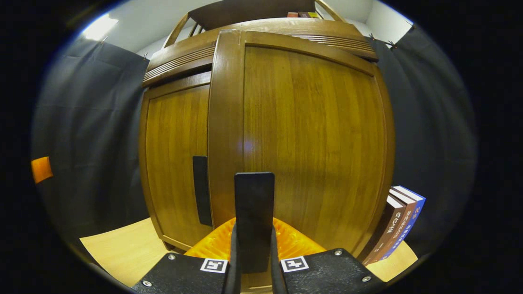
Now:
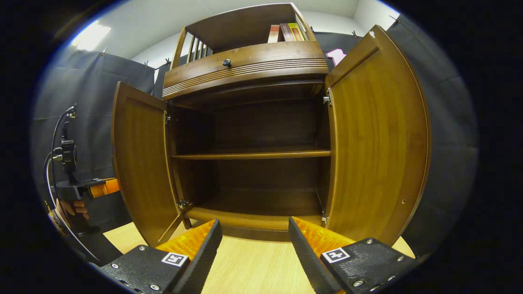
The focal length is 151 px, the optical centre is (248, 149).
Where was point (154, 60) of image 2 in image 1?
[154, 52]
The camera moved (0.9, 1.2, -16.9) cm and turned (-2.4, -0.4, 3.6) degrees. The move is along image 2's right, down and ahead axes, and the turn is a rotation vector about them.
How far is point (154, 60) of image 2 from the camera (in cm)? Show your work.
In image 1: (154, 52)
Lens distortion: too large to triangulate
Depth ~ 106.9 cm
